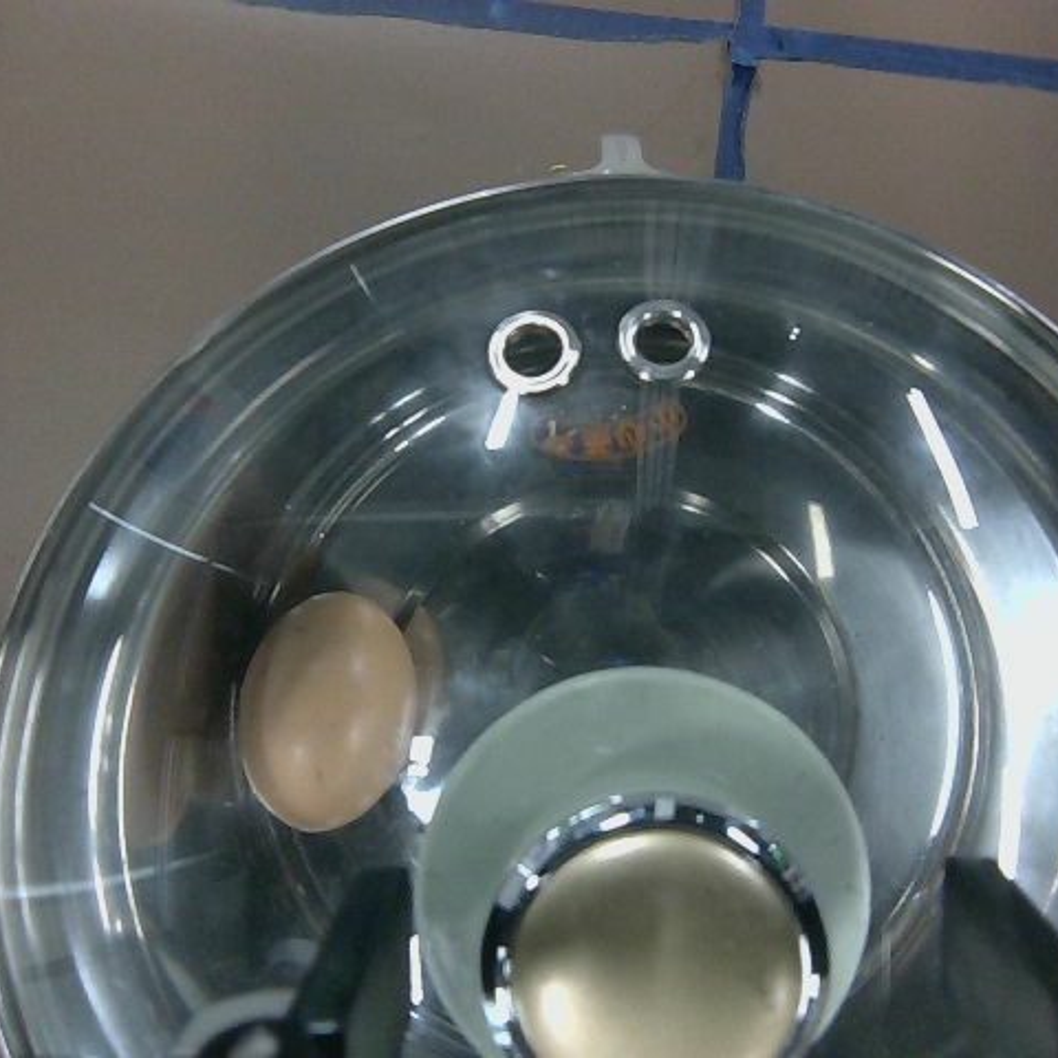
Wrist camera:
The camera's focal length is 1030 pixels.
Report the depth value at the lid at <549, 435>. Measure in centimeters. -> Its depth is about 25.7 cm.
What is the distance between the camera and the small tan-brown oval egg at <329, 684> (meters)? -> Looks like 0.247 m.
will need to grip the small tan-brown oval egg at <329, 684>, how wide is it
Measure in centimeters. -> 4.1 cm or so.
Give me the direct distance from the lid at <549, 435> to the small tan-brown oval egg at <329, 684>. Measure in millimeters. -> roughly 81 mm
